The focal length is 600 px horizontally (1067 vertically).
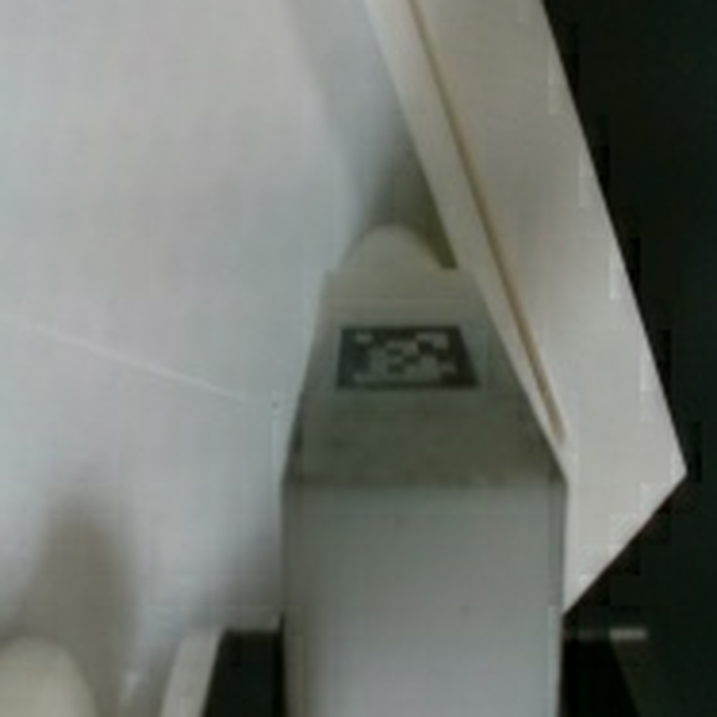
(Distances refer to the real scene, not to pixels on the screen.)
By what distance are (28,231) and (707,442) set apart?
178 mm

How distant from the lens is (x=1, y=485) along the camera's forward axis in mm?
162

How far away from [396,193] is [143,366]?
70mm

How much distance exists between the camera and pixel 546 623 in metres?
0.063

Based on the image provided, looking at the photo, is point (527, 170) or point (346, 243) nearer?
point (527, 170)

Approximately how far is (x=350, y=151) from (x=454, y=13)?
0.125 ft

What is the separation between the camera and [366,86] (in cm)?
14.7

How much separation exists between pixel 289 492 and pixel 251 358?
97 millimetres

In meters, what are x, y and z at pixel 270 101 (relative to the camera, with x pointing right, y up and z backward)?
(-0.021, 0.035, -0.147)

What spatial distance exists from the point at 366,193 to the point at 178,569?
76 millimetres

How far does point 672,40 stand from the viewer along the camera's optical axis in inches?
5.74

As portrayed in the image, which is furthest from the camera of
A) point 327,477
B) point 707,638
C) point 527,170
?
point 707,638

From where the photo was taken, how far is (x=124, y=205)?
0.151m

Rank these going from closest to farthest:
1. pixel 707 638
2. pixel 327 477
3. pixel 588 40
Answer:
pixel 327 477, pixel 588 40, pixel 707 638

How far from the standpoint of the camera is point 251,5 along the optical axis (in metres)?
0.144

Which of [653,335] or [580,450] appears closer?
[580,450]

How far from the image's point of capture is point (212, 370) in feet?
0.516

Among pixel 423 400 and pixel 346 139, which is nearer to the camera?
pixel 423 400

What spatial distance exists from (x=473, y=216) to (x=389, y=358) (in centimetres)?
4.7

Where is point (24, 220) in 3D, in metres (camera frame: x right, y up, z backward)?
(-0.082, 0.019, -0.152)

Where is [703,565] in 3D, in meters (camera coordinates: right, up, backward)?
(0.095, -0.032, -0.165)

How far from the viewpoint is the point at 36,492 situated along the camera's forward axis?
6.40 inches

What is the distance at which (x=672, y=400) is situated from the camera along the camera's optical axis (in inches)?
6.25
